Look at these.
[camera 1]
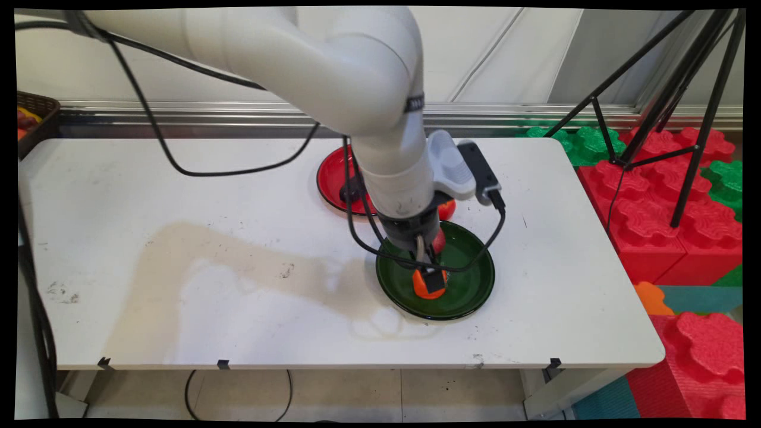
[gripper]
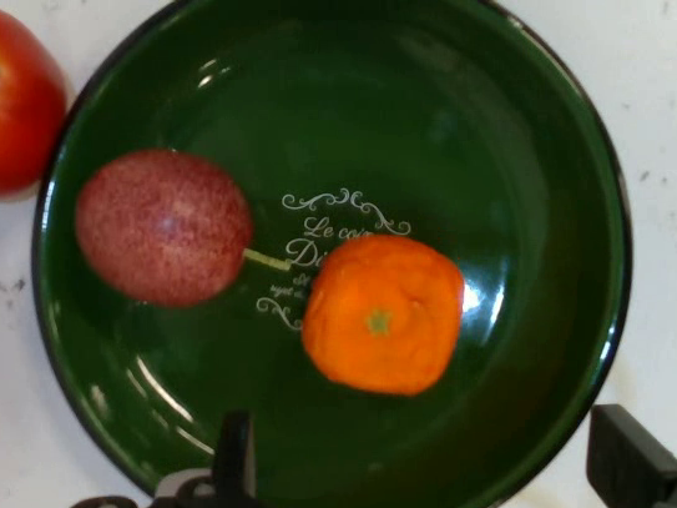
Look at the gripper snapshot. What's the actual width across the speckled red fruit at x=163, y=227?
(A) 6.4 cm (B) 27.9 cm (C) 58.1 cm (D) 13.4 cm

A

